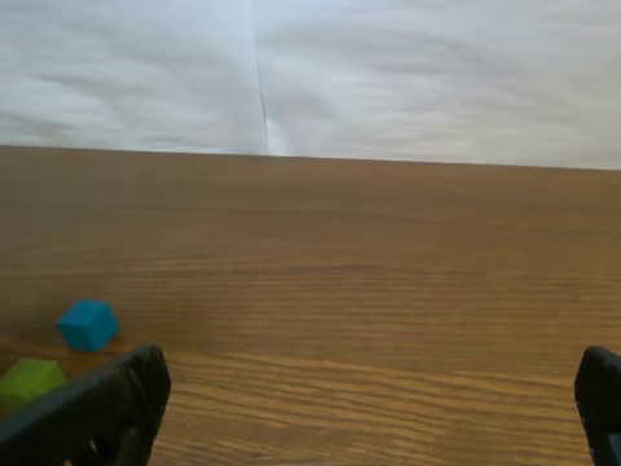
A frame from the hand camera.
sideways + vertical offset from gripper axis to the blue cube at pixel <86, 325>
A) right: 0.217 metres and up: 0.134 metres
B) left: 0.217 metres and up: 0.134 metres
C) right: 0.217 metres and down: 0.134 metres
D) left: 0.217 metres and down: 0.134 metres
D
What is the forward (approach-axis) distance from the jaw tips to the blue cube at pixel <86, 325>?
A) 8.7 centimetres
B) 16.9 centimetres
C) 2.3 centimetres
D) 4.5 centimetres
B
